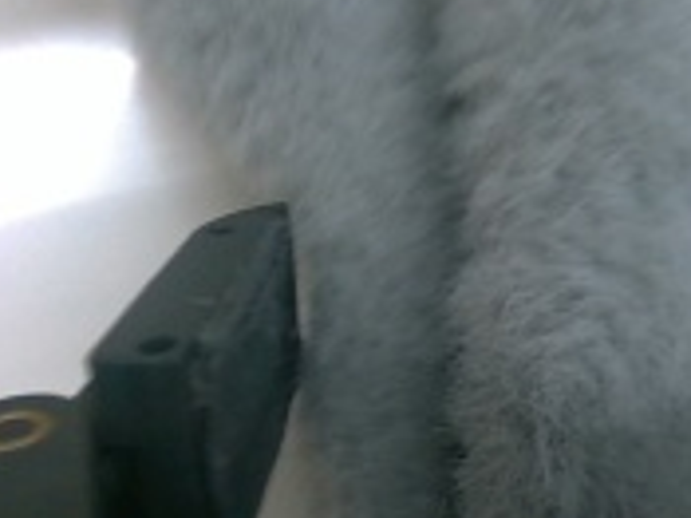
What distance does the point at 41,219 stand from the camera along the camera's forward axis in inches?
5.29

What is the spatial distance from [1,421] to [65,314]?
0.189 feet

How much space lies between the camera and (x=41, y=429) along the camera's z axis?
75 mm

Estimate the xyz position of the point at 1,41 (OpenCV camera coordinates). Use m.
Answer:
(-0.050, -0.032, 0.137)

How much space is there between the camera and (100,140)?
137 millimetres

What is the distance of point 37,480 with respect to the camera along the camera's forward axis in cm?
6.9

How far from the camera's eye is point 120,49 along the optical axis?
14.0 cm

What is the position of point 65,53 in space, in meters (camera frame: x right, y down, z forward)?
(-0.041, -0.031, 0.138)

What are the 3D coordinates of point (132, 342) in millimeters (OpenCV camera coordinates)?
(-18, 7, 79)

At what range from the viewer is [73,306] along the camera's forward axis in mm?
133

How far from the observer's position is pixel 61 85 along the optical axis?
137mm

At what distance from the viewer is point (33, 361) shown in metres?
0.131

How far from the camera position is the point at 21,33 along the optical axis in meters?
0.138
